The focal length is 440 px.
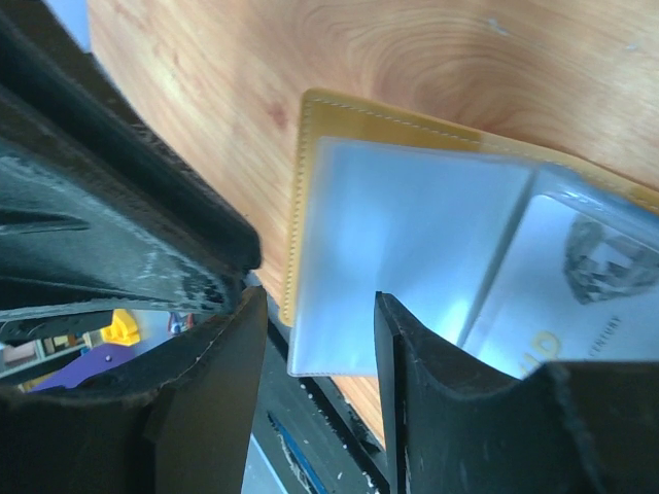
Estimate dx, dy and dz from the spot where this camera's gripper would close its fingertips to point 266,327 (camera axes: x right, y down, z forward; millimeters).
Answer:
(-18, 11, 4)

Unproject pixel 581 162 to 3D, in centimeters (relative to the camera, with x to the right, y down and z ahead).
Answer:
(7.0, -2.4, 12.1)

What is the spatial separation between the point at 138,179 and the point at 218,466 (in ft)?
0.212

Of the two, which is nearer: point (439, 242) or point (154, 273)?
point (154, 273)

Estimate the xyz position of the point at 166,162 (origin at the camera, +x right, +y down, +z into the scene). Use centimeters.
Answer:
(-3.7, -1.9, 10.0)

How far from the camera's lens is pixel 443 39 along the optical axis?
145mm

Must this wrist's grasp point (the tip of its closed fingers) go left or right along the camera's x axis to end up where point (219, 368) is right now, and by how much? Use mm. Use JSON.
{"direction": "left", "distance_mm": 20}

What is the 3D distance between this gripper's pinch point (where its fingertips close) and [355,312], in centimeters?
1.4

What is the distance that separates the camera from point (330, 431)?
277 mm

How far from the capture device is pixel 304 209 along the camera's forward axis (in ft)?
0.467

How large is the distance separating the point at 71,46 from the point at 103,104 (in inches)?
0.65

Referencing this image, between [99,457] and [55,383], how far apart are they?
0.738 meters

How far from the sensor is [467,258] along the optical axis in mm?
139

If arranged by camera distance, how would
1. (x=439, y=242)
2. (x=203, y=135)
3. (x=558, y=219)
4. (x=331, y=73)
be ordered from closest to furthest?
1. (x=558, y=219)
2. (x=439, y=242)
3. (x=331, y=73)
4. (x=203, y=135)

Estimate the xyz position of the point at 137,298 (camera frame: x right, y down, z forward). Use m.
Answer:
(-0.045, 0.012, 0.104)

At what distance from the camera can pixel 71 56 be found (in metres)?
0.096

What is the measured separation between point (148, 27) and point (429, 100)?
0.912ft

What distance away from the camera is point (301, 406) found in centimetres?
29.8

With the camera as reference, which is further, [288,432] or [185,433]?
[288,432]

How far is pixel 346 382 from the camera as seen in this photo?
0.246 meters

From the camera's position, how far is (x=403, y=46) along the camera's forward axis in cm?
15.8

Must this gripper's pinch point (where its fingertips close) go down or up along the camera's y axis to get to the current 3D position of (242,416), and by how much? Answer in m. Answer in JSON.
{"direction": "down", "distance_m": 0.027}

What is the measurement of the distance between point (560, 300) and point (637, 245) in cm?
2.6

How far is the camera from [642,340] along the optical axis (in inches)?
4.25

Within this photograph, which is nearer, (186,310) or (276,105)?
(186,310)

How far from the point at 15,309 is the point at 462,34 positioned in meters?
0.146

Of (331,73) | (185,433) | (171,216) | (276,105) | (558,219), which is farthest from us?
(276,105)
